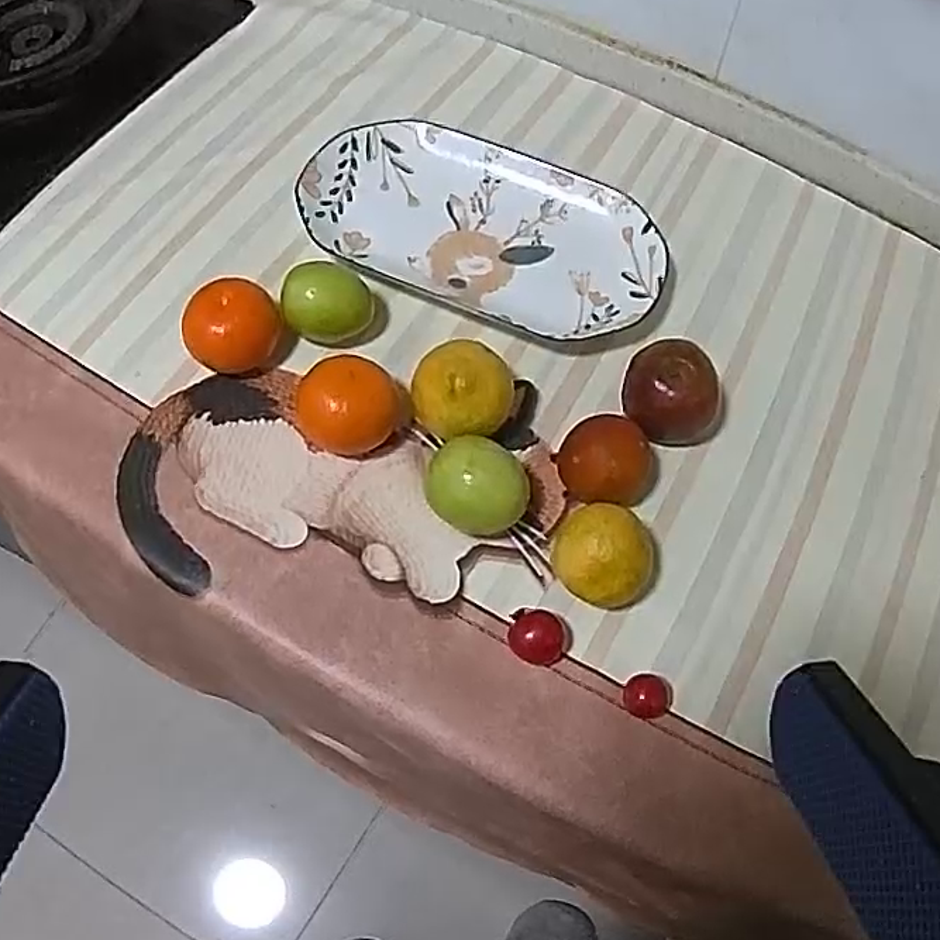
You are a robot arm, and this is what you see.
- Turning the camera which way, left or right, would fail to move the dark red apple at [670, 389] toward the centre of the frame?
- Left
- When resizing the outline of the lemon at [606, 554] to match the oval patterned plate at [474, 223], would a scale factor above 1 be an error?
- No
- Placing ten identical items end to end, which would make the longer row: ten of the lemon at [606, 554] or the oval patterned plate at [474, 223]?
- The oval patterned plate
